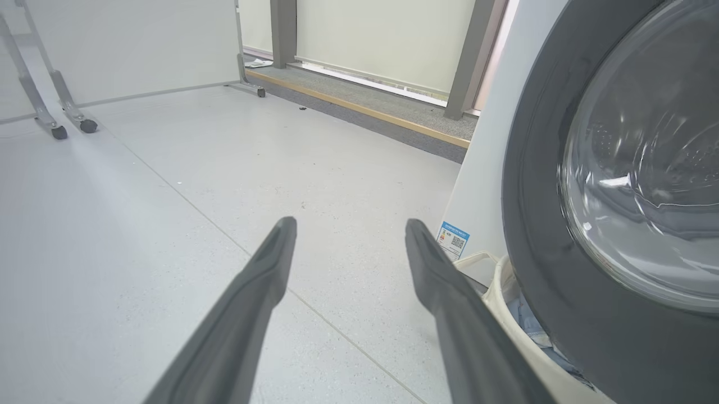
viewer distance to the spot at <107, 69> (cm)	134
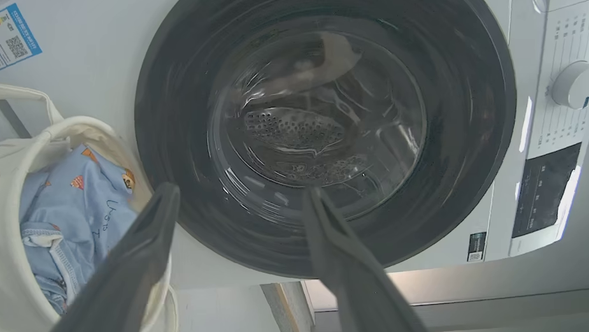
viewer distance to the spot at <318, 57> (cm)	43
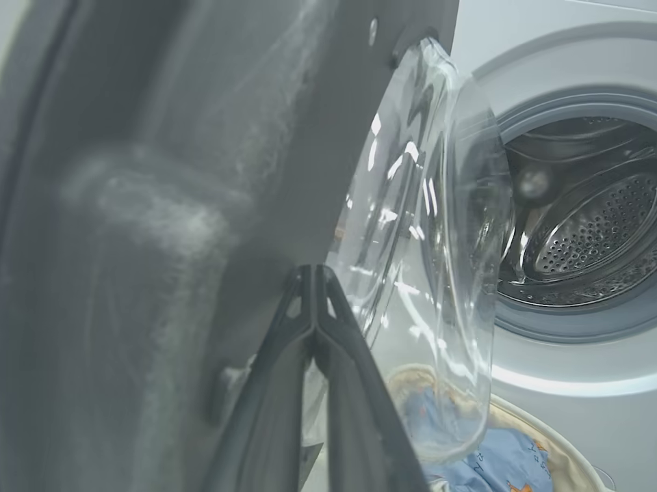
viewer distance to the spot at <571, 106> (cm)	39
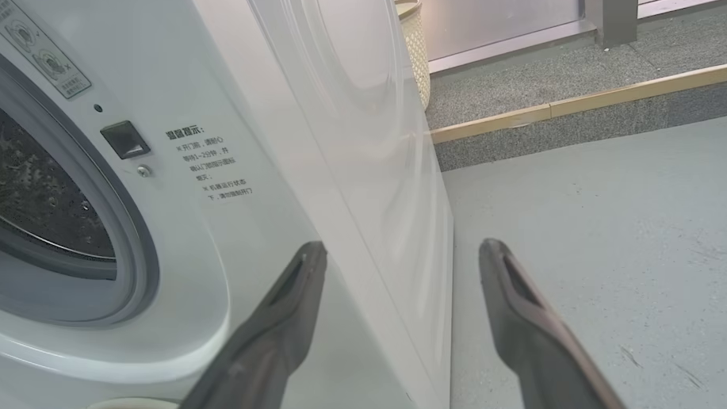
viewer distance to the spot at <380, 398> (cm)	38
